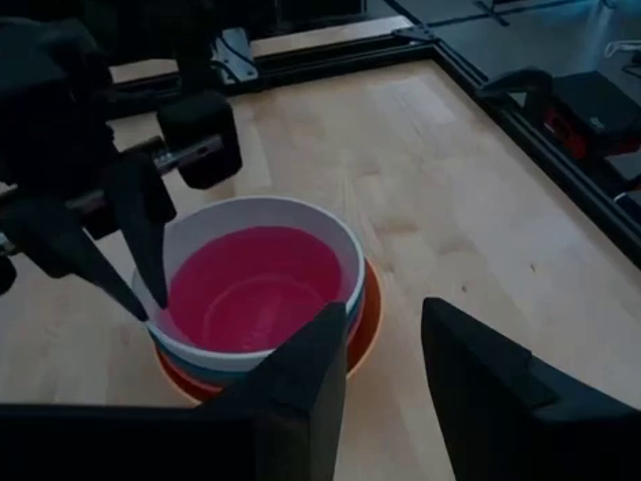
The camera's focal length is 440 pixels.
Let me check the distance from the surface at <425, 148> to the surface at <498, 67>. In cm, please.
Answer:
236.8
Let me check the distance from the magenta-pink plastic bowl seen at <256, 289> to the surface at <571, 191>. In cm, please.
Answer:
34.8
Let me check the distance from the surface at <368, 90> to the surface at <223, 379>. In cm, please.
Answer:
51.7
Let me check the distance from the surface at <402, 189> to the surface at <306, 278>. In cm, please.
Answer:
20.6
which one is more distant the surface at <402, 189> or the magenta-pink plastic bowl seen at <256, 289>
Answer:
surface at <402, 189>
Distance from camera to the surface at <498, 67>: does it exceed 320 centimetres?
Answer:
no
